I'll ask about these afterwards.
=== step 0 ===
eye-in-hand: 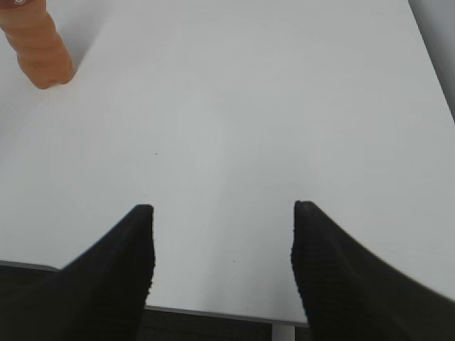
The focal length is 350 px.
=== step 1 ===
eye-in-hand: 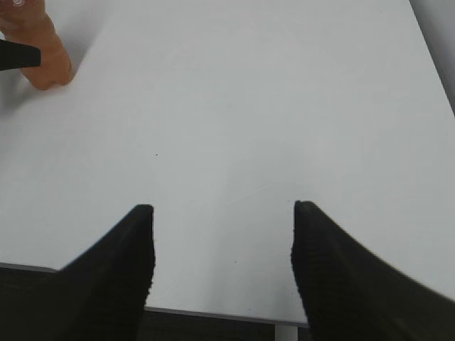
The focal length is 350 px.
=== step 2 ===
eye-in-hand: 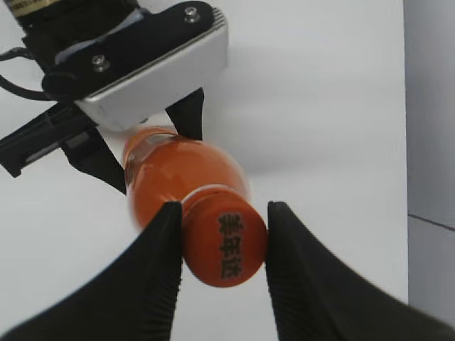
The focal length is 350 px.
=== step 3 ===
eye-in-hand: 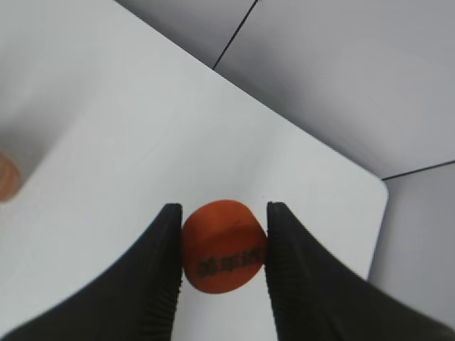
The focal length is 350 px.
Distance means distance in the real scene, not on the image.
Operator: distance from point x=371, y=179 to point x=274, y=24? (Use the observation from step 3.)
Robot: My estimate is 312 millimetres.
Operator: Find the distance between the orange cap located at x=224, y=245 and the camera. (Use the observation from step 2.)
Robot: Its depth is about 111 millimetres.
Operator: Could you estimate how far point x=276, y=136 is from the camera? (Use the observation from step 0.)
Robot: Close to 427 millimetres.
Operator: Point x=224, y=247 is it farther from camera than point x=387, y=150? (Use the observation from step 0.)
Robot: no
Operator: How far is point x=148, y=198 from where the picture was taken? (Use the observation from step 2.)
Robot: About 157 millimetres from the camera.
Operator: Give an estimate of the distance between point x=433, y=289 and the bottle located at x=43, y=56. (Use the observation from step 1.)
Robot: I get 488 millimetres.
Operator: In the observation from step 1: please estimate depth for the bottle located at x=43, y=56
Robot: 422 millimetres, roughly.
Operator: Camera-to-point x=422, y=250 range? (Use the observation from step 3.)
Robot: About 544 millimetres.
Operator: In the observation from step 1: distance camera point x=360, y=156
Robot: Around 412 millimetres.
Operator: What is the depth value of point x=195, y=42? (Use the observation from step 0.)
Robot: Estimated at 529 millimetres.
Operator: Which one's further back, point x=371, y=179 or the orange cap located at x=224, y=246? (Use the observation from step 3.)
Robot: Point x=371, y=179, it's more distant.
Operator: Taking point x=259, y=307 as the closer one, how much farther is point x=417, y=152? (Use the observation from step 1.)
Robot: It's 109 millimetres farther away.
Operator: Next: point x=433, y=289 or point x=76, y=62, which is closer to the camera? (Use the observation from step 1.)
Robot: Point x=433, y=289 is nearer the lens.
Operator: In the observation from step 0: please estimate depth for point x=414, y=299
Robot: 67 millimetres from the camera.
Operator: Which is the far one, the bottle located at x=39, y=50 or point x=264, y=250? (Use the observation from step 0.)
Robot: The bottle located at x=39, y=50 is further.
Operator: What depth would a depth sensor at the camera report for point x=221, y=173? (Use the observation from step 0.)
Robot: Roughly 392 millimetres from the viewpoint.
